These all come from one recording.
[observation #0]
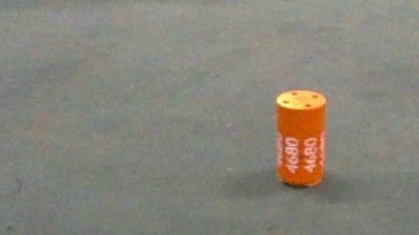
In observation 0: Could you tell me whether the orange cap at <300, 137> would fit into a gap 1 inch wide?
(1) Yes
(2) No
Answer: 2
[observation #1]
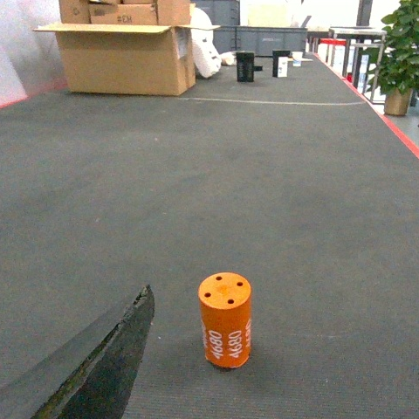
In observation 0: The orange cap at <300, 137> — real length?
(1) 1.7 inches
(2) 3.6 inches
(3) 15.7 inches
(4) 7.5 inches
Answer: 2
